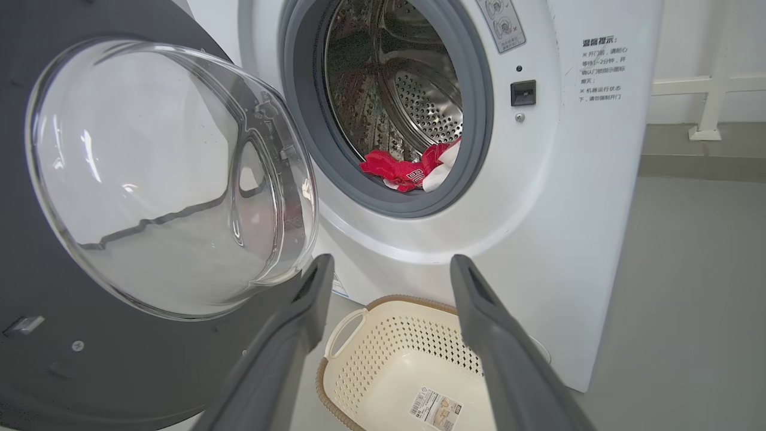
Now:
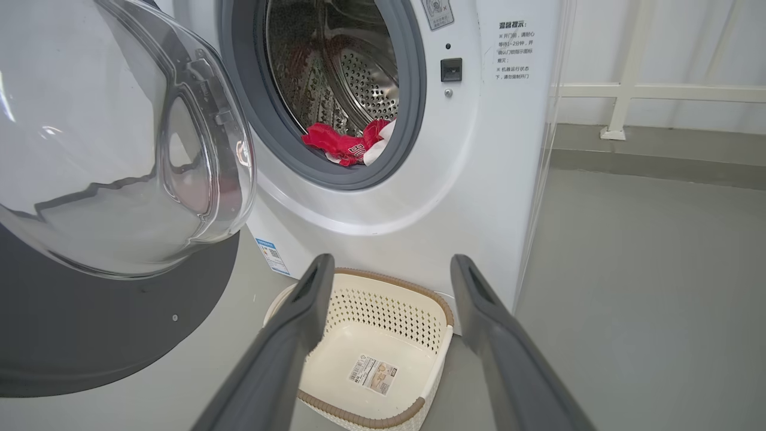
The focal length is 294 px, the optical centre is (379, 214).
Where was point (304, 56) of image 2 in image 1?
[360, 83]
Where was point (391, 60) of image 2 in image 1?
[447, 78]
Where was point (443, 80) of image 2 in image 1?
[513, 104]
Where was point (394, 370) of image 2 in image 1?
[458, 407]
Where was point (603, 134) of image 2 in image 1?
[693, 134]
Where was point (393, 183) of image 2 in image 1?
[457, 210]
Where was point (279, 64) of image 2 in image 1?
[337, 95]
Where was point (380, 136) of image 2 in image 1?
[440, 161]
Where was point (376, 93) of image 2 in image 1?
[431, 112]
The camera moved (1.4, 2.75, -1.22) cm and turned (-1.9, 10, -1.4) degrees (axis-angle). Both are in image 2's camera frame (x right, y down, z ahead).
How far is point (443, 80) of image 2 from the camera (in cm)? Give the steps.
Match in image 1: (513, 104)
Lens distortion: small
Corrected for the turn = (513, 104) rotated by (1.9, -10, 1.4) degrees = (459, 102)
Shift in y = 102 - 80 = 22 px
Pixels from centre = 102 - 214 = -112 px
Depth = (focal length × move down - pixels from centre × move ahead) / shift = (294 × 2.75 - (-112) × (-1.22)) / 22 = (808.5 - 136.64) / 22 = 671.86 / 22 = 30.5 cm
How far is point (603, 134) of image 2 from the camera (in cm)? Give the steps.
Match in image 1: (693, 134)
Lens distortion: too large to triangulate
Estimated depth ≈ 87.5 cm
